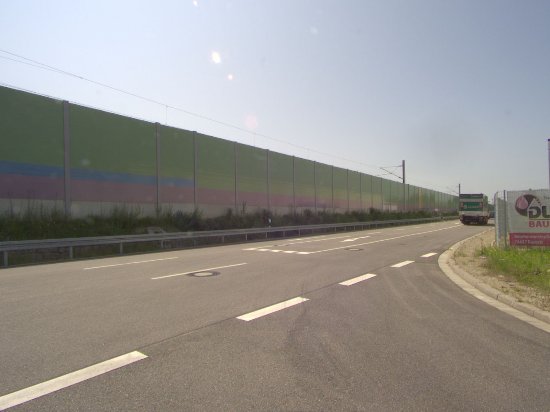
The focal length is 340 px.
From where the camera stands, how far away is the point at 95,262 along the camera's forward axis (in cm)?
1154

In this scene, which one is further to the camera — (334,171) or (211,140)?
(334,171)

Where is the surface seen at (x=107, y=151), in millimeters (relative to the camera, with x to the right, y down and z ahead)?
(-8712, -2710, 18151)

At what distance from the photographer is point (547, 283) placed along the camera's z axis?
638 centimetres

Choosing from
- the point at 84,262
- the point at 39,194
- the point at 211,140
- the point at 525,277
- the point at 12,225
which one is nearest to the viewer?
the point at 525,277

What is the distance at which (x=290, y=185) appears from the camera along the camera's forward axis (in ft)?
101

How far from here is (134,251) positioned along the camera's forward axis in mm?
15858

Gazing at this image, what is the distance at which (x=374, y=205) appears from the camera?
46535 millimetres

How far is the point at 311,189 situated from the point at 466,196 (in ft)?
65.6

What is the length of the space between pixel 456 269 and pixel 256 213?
62.7ft

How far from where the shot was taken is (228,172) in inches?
980

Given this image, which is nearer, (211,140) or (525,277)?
(525,277)

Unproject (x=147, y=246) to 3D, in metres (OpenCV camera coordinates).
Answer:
(-6.17, 1.90, 16.75)

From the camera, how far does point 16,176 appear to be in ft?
49.7

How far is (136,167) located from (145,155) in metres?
0.92

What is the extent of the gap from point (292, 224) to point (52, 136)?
58.9 feet

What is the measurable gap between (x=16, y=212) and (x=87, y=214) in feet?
9.31

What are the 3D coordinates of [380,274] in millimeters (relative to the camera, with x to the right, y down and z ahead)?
(2689, 1678, 8388)

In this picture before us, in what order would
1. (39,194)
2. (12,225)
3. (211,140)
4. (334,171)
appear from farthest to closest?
(334,171) > (211,140) > (39,194) > (12,225)

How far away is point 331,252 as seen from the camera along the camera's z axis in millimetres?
13186

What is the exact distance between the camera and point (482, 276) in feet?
24.9

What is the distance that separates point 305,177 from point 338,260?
22261mm

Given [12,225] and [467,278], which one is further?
[12,225]
